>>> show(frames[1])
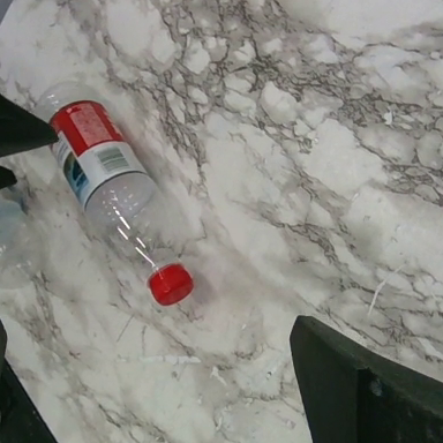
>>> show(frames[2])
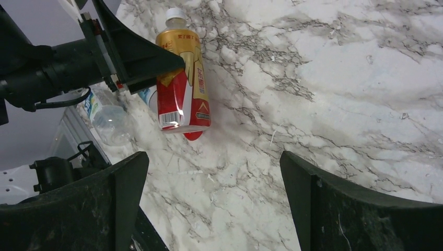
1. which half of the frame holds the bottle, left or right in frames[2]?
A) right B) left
B
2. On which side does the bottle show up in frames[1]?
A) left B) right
A
